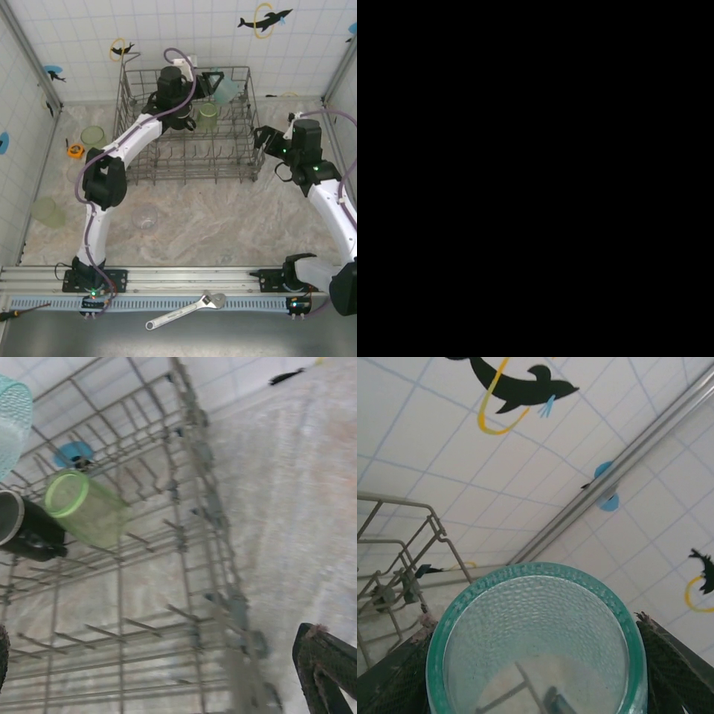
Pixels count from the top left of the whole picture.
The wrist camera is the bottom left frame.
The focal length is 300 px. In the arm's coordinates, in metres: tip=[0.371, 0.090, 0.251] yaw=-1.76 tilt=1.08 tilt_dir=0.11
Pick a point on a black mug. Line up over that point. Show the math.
Black mug: at (21, 527)
Going straight down, the gripper lands at: (229, 670)
Offset right in the image ≈ -0.246 m
Offset up in the image ≈ 0.184 m
Image right, in the arm's axes = (cos(yaw), sin(yaw)) = (cos(-1.76), sin(-1.76)) = (-0.188, -0.982)
Image up, in the arm's axes = (-sin(yaw), cos(yaw)) = (0.982, -0.188)
Move = offset right × image right + offset up × image up = -0.246 × (-0.188, -0.982) + 0.184 × (0.982, -0.188) = (0.227, 0.207) m
Goal = tip + move = (0.371, 0.090) + (0.227, 0.207) = (0.598, 0.297) m
Length of the move = √(0.227² + 0.207²) = 0.307 m
Already lined up (within 0.02 m)? 0.307 ≥ 0.02, so no
